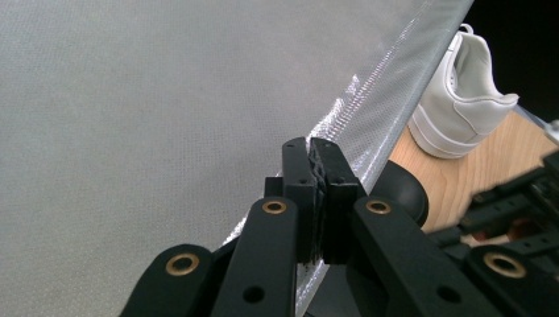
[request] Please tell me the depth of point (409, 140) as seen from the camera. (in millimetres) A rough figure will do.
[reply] approximately 388 millimetres
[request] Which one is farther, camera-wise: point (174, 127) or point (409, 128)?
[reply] point (409, 128)
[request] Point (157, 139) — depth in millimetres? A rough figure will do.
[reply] approximately 133 millimetres
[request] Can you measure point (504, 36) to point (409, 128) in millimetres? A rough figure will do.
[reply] approximately 432 millimetres
